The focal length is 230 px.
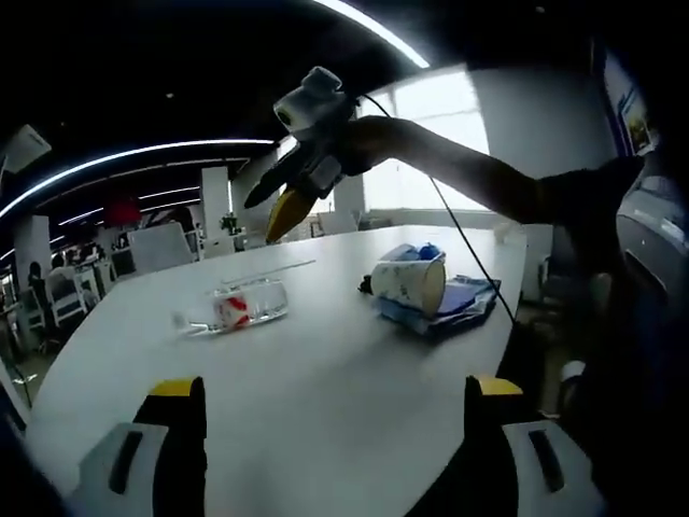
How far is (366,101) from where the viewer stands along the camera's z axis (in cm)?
270.2

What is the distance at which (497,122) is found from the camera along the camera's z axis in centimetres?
155.9

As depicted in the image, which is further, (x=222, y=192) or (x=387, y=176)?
(x=222, y=192)

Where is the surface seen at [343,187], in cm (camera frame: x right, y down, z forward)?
(3.0, -133.2, 341.7)

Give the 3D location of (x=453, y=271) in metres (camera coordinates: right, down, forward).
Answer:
(0.265, -0.003, 0.498)

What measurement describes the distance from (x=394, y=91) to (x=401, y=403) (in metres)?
3.426

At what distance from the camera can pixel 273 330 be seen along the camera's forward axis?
298 mm

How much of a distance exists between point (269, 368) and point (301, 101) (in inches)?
11.01

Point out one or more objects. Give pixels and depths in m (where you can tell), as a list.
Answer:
- cable (464, 237)
- clear plastic bottle (243, 308)
- white table (323, 397): 0.173 m

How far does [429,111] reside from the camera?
2.108 m

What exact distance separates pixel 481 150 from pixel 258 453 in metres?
2.709

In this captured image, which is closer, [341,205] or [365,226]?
[365,226]

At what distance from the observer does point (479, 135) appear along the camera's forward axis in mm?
1784

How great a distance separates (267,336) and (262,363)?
0.060 m

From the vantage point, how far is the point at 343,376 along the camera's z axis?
7.89 inches

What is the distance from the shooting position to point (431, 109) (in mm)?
2077

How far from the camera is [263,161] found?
4946 mm

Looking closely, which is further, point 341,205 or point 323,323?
point 341,205
